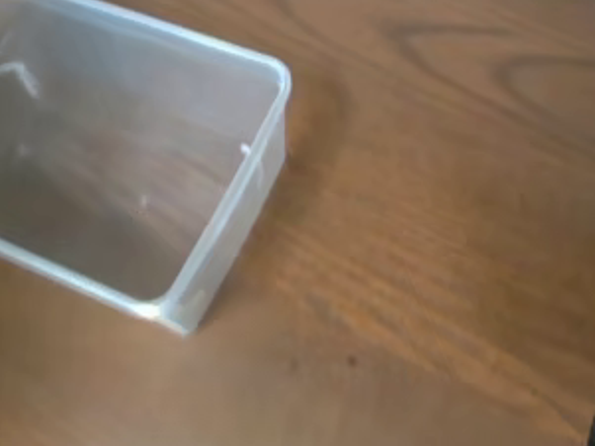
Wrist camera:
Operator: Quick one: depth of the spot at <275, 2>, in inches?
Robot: Around 22.2 in.
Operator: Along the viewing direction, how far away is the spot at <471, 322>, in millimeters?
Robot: Roughly 436 mm.
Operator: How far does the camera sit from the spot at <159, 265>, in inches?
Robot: Roughly 18.5 in from the viewpoint.
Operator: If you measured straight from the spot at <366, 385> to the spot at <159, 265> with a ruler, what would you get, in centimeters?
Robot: Looks like 17.2 cm.
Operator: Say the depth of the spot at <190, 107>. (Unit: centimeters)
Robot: Its depth is about 51.3 cm.
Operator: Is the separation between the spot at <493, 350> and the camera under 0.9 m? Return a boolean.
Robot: True
